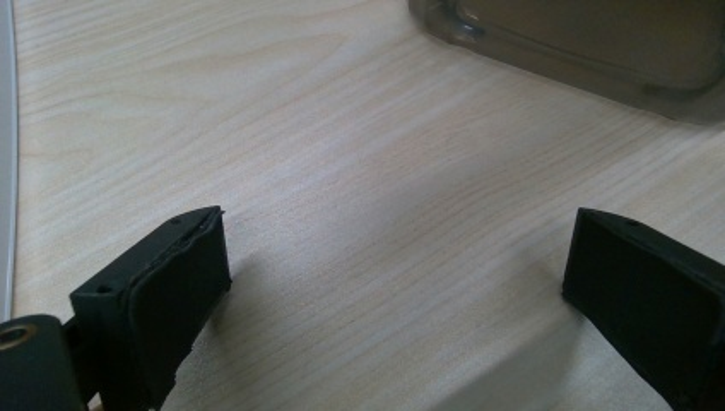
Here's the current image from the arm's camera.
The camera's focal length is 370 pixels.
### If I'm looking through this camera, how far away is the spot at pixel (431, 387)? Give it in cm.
Somewhere near 9.0 cm.

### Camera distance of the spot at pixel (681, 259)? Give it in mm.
About 64 mm.

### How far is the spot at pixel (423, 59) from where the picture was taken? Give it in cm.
Maybe 13.8 cm.

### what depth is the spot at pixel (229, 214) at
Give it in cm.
Somewhere near 11.1 cm.

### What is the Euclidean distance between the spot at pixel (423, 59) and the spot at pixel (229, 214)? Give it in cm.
It's about 8.9 cm.

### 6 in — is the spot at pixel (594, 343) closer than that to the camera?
yes

